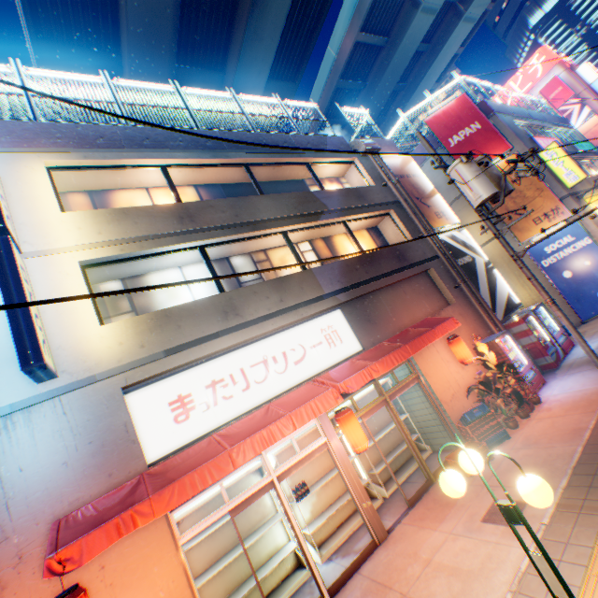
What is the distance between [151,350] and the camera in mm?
6359

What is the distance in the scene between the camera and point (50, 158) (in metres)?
7.42

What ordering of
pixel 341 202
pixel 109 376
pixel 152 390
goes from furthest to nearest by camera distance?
1. pixel 341 202
2. pixel 152 390
3. pixel 109 376

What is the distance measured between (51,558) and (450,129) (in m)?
22.0

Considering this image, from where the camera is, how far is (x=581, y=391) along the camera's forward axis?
27.6ft

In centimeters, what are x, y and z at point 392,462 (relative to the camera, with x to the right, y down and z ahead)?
(299, 522, 952)

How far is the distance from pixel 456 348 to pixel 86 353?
32.4 ft

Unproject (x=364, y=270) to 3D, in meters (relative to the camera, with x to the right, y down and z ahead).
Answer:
(2.27, -0.98, 10.32)

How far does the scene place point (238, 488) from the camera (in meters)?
7.49

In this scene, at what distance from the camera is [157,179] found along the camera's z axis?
940cm

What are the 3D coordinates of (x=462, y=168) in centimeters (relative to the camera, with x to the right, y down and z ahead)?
(536, -426, 978)

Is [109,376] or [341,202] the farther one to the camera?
[341,202]

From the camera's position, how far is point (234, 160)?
10.2 m

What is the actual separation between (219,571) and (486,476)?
6.43 meters

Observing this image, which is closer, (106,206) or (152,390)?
(152,390)

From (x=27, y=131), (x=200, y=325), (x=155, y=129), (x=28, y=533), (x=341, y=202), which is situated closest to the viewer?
(x=28, y=533)

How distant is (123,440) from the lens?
5.47 metres

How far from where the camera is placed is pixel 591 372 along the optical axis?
916 centimetres

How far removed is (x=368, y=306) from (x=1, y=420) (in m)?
9.02

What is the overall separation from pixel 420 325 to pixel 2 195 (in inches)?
432

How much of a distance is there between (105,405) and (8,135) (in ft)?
23.2

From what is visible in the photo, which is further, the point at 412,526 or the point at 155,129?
the point at 155,129

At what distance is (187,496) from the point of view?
4703 mm
